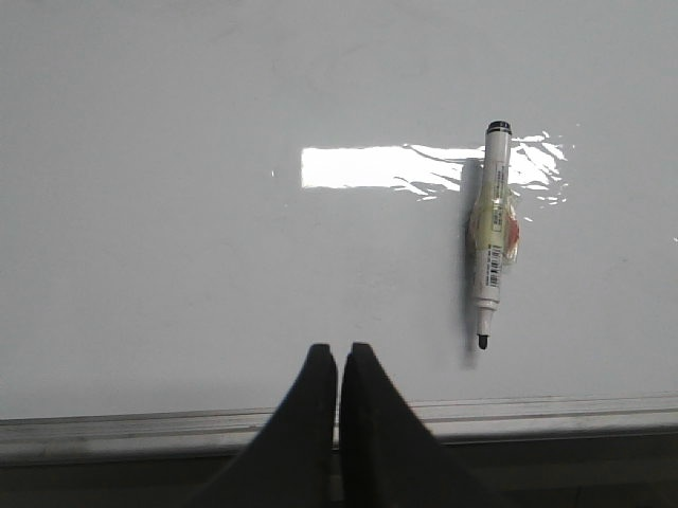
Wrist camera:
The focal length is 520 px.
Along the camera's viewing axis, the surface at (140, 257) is 291 mm out.
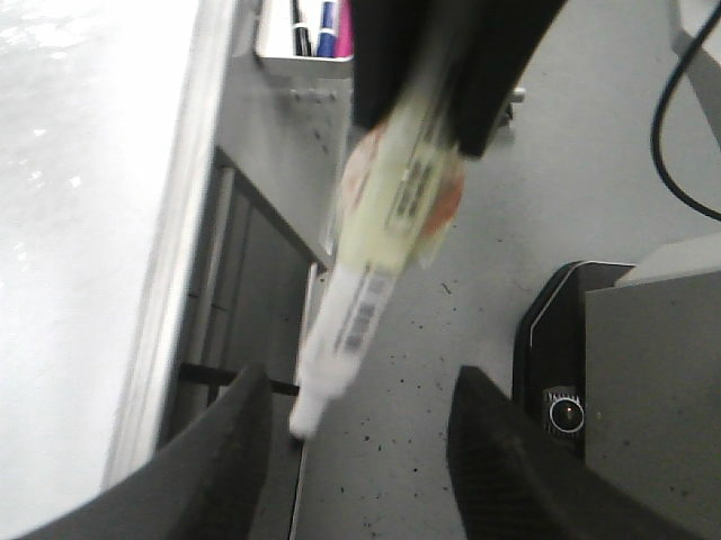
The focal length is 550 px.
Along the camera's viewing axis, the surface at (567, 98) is 1153 mm out.
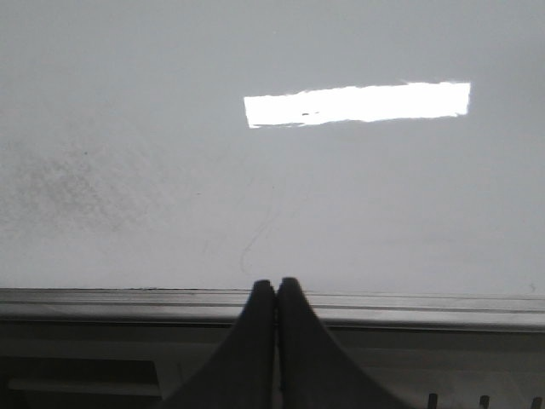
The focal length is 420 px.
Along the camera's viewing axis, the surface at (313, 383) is 67 mm out.
